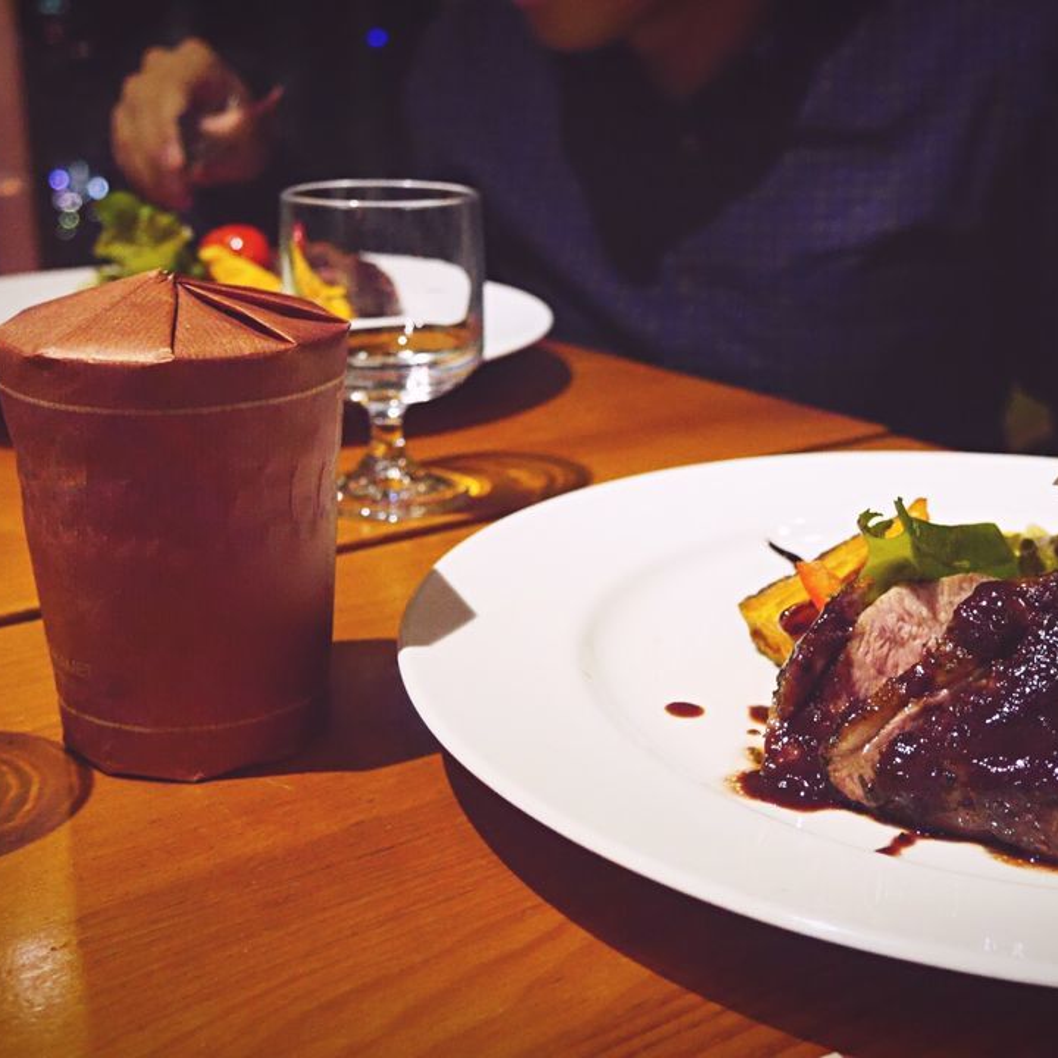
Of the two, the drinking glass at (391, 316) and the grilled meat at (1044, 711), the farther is the drinking glass.
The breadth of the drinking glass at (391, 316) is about 5.9 cm.
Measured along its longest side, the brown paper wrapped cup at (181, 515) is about 10.8 cm.
